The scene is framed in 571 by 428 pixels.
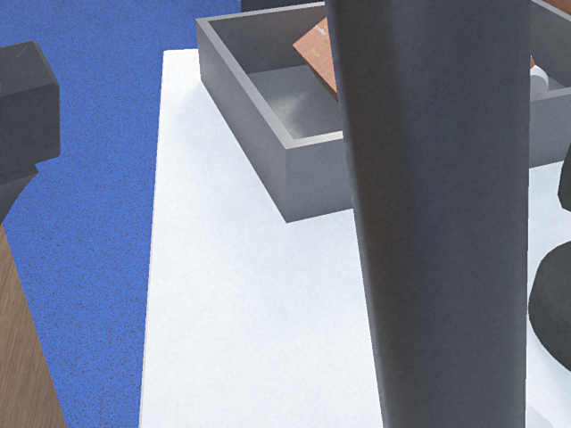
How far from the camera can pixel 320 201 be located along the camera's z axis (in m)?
0.59

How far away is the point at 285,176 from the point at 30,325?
2.452 feet

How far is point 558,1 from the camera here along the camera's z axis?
7.086ft

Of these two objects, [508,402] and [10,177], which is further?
[10,177]

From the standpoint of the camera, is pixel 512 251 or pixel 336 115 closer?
pixel 512 251

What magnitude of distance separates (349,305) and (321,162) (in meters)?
0.13

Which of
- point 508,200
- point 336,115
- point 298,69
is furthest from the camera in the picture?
point 298,69

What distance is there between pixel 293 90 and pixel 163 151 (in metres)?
0.18

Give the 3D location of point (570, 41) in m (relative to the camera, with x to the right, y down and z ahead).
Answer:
(0.319, -0.193, 0.770)

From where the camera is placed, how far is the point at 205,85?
79.9 cm

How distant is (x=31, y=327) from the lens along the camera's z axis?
1.15 m

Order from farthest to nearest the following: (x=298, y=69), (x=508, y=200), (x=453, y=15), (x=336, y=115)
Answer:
(x=298, y=69), (x=336, y=115), (x=508, y=200), (x=453, y=15)

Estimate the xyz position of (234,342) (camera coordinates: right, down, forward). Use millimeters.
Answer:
(-36, 91, 484)

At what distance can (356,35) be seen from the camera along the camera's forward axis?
0.16 meters

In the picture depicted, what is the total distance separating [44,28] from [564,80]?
10.181 feet

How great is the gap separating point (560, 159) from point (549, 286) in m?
0.23

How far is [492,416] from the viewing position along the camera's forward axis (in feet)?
0.69

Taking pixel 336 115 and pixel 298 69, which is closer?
pixel 336 115

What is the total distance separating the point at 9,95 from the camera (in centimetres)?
29.8

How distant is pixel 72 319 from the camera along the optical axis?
5.893 feet

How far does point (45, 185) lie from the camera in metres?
2.29

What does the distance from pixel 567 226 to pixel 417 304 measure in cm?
44.9

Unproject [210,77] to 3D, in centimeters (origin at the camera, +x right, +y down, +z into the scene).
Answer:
(-8.4, -15.3, 76.6)
